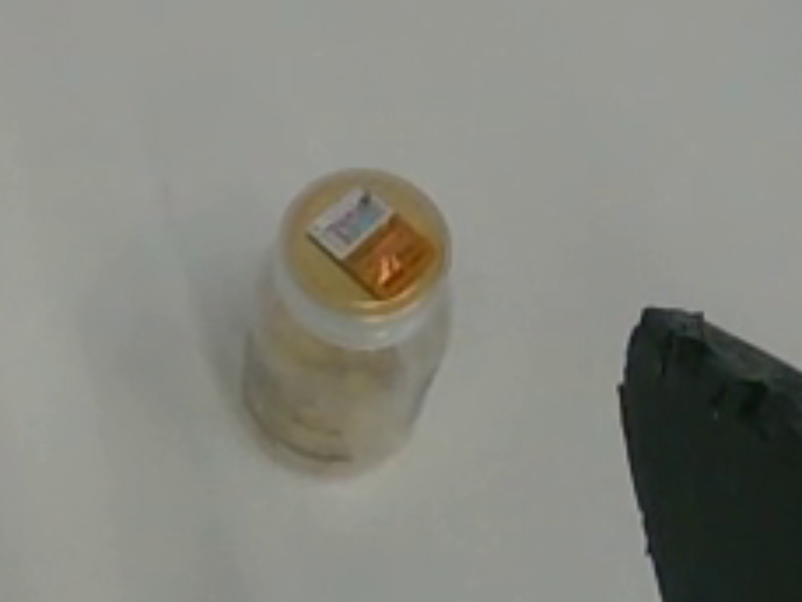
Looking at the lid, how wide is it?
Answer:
3.8 cm
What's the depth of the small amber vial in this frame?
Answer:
30.5 cm
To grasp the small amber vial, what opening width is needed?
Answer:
4.5 cm
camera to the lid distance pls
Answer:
31.0 cm
